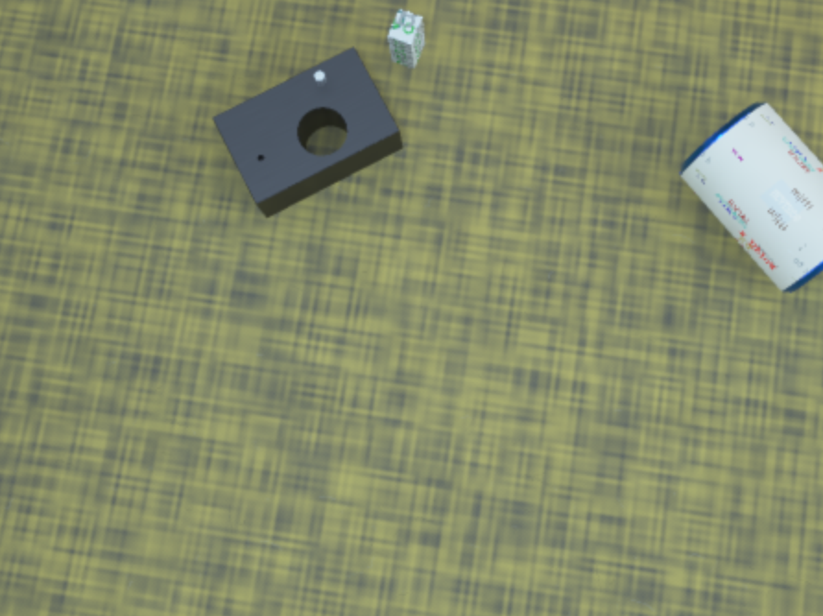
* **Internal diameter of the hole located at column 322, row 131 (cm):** 3.4
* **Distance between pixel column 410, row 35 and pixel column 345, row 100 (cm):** 6.2
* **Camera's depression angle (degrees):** 82
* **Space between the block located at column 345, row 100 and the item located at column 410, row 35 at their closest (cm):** 2.3
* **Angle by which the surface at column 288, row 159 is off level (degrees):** 0
